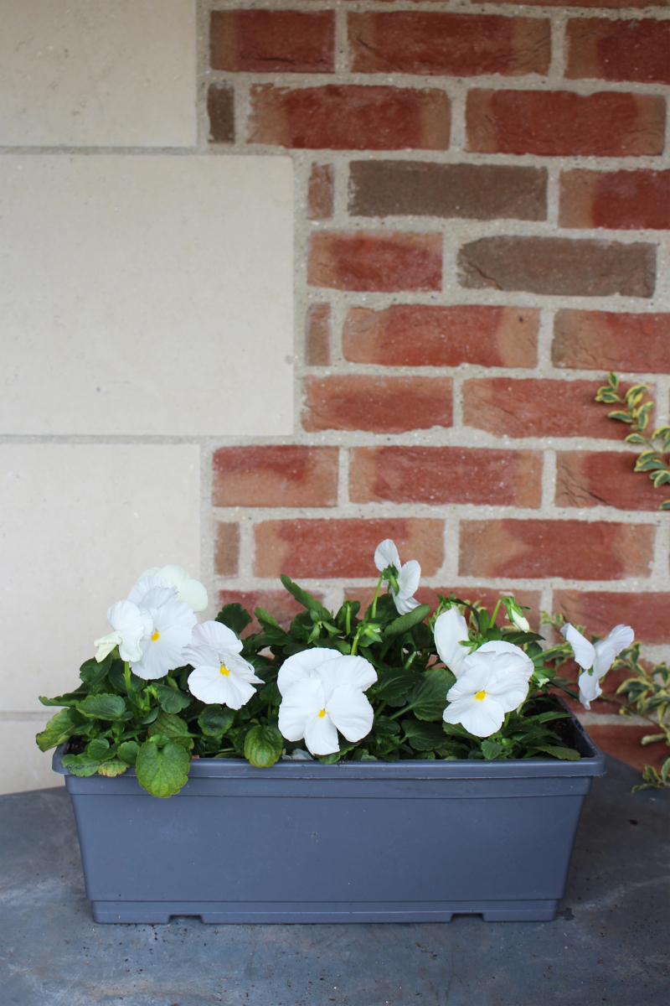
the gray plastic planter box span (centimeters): 38
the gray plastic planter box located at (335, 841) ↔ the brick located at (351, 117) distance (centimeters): 69
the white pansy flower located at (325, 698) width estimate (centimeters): 7
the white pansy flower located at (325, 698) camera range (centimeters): 72
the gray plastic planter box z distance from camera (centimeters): 76
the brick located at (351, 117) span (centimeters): 20
